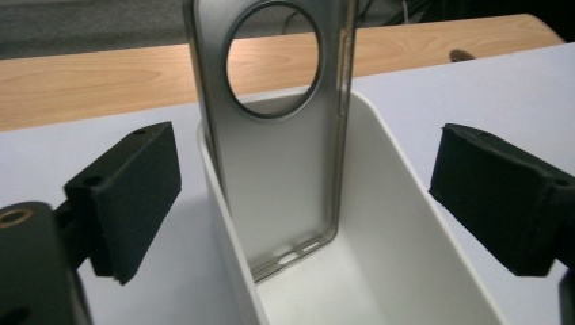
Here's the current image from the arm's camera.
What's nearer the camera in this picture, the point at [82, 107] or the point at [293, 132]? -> point at [293, 132]
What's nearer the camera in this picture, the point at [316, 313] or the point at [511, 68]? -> point at [316, 313]
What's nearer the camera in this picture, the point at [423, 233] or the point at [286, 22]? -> point at [423, 233]
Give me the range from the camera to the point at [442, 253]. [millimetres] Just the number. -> 138
